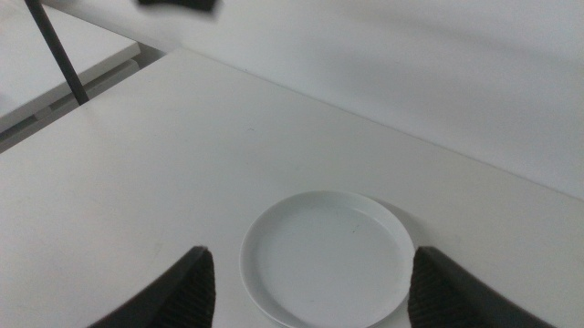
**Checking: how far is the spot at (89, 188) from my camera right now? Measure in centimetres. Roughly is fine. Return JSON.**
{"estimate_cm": 57}

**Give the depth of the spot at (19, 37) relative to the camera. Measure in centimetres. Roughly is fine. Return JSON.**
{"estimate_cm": 90}

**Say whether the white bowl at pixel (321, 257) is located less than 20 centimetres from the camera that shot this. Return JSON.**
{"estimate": false}

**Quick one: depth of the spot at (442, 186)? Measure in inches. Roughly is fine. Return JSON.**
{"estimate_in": 20}

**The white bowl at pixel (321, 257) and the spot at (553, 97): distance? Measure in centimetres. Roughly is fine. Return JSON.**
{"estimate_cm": 31}

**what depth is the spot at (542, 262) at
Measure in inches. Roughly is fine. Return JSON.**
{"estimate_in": 17}

